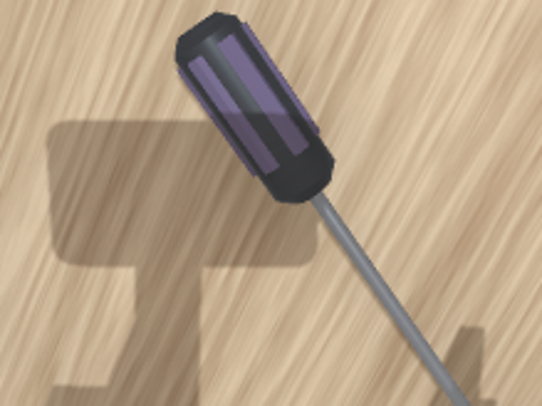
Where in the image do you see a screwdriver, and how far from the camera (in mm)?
[290, 159], 185 mm

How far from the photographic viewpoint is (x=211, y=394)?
0.736 ft

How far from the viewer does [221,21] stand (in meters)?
0.181

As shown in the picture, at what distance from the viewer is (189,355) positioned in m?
0.221

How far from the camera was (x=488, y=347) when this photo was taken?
21.3 cm

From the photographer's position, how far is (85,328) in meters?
0.222
